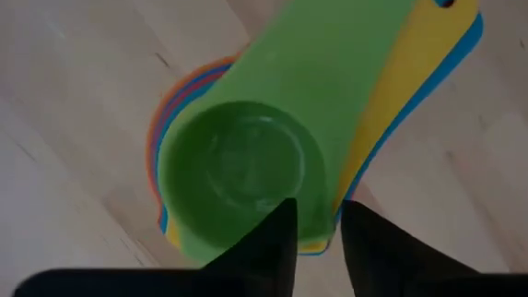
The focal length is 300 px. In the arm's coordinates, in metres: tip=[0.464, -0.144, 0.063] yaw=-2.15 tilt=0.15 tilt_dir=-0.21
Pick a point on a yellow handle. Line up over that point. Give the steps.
Yellow handle: pixel (433, 49)
Where the gripper would land: (324, 211)
Gap right in the picture ≈ 0.036 m
Gap up in the picture ≈ 0.058 m
Picture right, in the arm's axes = (cos(yaw), sin(yaw)) = (cos(-2.15), sin(-2.15)) = (-0.547, -0.837)
Picture up, in the arm's axes = (-sin(yaw), cos(yaw)) = (0.837, -0.547)
Move = gap right × picture right + gap up × picture up = 0.036 × (-0.547, -0.837) + 0.058 × (0.837, -0.547) = (0.029, -0.062) m
Target = tip + move = (0.464, -0.144) + (0.029, -0.062) = (0.493, -0.206) m
Distance to move = √(0.029² + (-0.062)²) = 0.068 m
Lined up before moving (within 0.02 m)? 0.068 ≥ 0.02, so no
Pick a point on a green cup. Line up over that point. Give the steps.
Green cup: pixel (241, 173)
Where the gripper would land: (324, 211)
Gap right in the picture ≈ -0.036 m
Gap up in the picture ≈ 0.010 m
Picture right, in the arm's axes = (cos(yaw), sin(yaw)) = (cos(-2.15), sin(-2.15)) = (-0.547, -0.837)
Picture up, in the arm's axes = (-sin(yaw), cos(yaw)) = (0.837, -0.547)
Move = gap right × picture right + gap up × picture up = -0.036 × (-0.547, -0.837) + 0.010 × (0.837, -0.547) = (0.028, 0.025) m
Target = tip + move = (0.464, -0.144) + (0.028, 0.025) = (0.492, -0.119) m
Distance to move = √(0.028² + 0.025²) = 0.038 m
Lined up before moving (within 0.02 m)? 0.038 ≥ 0.02, so no
